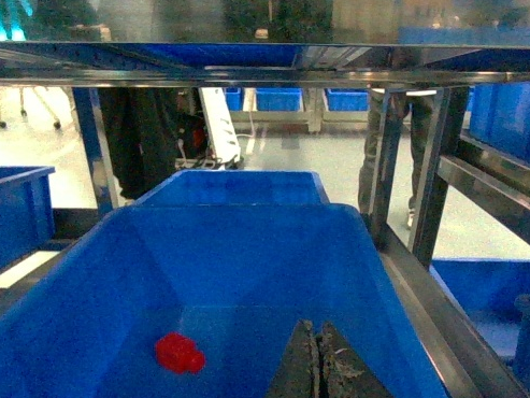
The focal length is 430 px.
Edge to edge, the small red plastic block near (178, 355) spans 2.4in.
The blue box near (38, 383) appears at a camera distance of 14.5in.
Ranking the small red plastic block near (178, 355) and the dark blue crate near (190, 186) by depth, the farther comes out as the dark blue crate.
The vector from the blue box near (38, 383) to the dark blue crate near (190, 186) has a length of 27.6in.
